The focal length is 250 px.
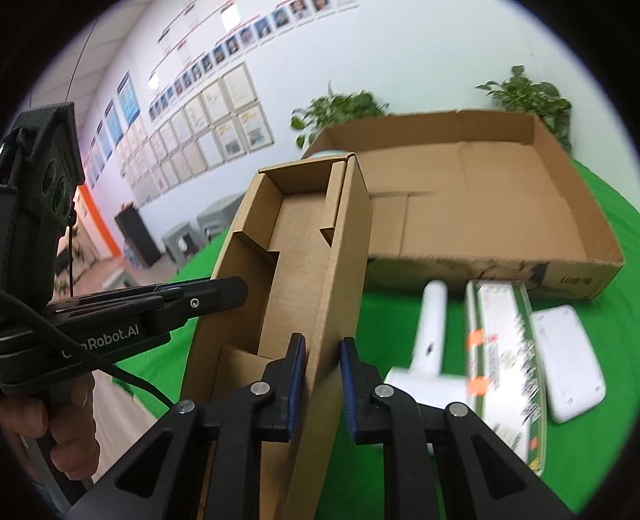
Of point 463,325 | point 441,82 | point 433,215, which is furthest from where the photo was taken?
point 441,82

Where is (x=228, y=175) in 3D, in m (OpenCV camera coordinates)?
(-0.745, -0.801, 1.761)

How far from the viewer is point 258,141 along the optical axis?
1.469 meters

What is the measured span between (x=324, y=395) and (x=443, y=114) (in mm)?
498

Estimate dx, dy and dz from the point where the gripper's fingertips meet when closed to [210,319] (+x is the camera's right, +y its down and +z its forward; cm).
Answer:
(-6.8, -1.0, 0.7)

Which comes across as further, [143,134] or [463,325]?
[143,134]

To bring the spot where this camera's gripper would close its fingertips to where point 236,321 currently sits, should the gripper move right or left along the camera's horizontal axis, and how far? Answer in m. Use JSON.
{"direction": "left", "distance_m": 0.058}

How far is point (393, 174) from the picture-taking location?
0.407m

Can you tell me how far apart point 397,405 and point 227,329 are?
0.117m

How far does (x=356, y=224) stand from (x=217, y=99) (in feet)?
6.067

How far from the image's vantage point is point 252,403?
0.219 feet

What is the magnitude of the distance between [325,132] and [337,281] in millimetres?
473

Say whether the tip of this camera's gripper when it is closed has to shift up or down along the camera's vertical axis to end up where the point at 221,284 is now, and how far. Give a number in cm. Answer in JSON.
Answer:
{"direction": "up", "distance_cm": 3.1}

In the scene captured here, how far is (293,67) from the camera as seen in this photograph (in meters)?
1.024

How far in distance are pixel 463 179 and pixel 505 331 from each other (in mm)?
283

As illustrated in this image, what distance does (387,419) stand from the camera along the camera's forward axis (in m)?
0.063

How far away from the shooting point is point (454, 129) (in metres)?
0.368

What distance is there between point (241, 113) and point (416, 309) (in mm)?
1710

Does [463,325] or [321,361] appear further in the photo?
[463,325]

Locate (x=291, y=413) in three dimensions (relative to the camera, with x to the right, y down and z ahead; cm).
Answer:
(-1.0, 4.4, 6.8)

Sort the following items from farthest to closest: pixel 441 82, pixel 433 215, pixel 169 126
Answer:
pixel 169 126 → pixel 441 82 → pixel 433 215

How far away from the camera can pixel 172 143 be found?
67.09 inches

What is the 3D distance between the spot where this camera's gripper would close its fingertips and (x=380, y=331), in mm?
133

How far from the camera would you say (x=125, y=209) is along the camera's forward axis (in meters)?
2.276

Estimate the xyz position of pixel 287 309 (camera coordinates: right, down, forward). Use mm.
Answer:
(-22, 22, 154)

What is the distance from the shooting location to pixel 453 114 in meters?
0.343

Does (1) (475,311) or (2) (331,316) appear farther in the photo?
(1) (475,311)
